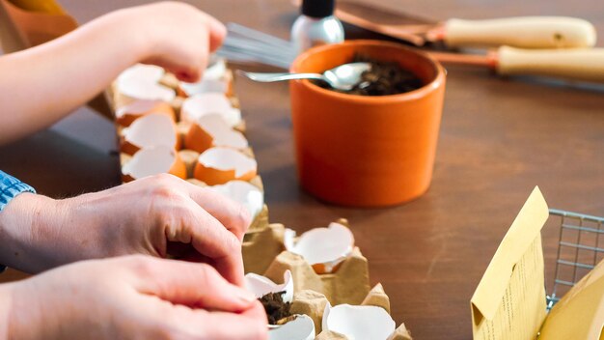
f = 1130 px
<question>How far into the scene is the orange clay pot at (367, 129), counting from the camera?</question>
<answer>Roughly 0.784 metres</answer>
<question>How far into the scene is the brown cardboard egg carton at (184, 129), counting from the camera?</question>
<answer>Roughly 0.837 metres</answer>
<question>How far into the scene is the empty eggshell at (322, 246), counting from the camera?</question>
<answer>Roughly 0.737 metres</answer>
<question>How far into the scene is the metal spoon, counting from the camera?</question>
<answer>Roughly 0.823 metres</answer>
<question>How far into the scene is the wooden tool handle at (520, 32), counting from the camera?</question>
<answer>Roughly 1.034 metres</answer>
